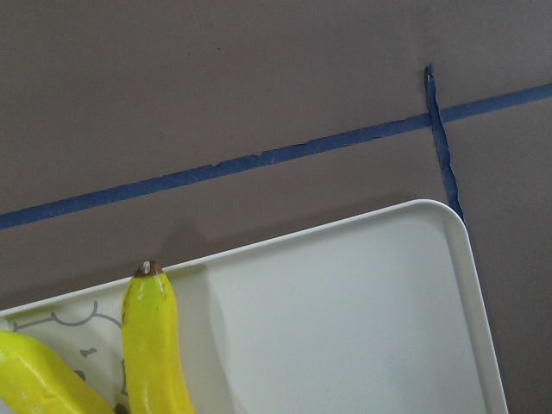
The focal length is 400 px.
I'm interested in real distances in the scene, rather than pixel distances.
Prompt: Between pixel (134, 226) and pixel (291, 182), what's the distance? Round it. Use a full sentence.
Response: A string stretched from pixel (134, 226) to pixel (291, 182) would measure 11 centimetres.

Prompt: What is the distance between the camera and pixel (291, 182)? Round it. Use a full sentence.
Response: Pixel (291, 182) appears at a camera distance of 29 centimetres.

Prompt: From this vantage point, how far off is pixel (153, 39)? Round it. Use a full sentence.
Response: Pixel (153, 39) lies at roughly 28 centimetres from the camera.

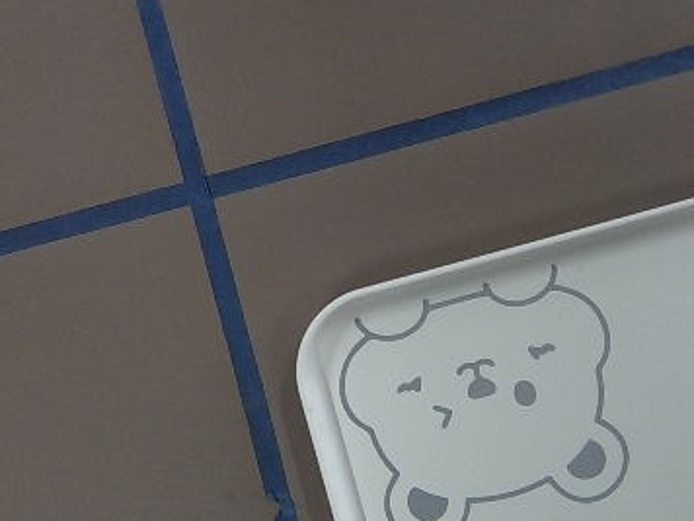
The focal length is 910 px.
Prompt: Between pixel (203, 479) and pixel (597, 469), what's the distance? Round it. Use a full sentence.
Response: A string stretched from pixel (203, 479) to pixel (597, 469) would measure 16 centimetres.

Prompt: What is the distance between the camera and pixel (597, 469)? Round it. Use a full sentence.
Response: Pixel (597, 469) appears at a camera distance of 37 centimetres.

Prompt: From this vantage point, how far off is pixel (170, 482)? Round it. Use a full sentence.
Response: Pixel (170, 482) lies at roughly 38 centimetres from the camera.

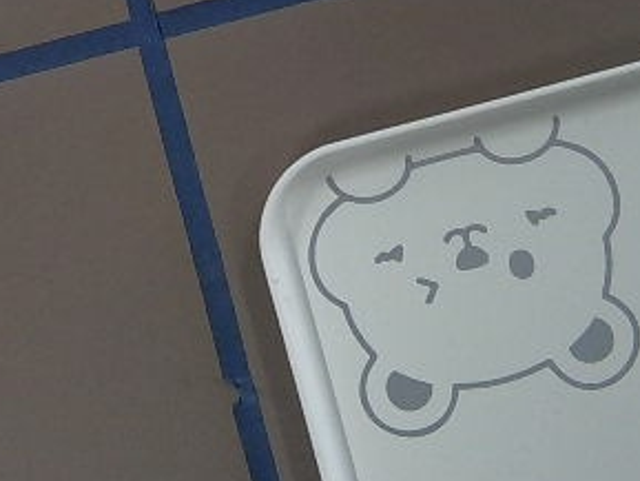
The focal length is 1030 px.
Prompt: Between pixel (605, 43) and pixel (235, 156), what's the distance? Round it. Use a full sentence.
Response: A string stretched from pixel (605, 43) to pixel (235, 156) would measure 14 centimetres.

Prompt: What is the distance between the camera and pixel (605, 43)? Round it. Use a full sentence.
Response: Pixel (605, 43) appears at a camera distance of 37 centimetres.

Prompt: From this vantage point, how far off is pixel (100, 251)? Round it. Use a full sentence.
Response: Pixel (100, 251) lies at roughly 38 centimetres from the camera.

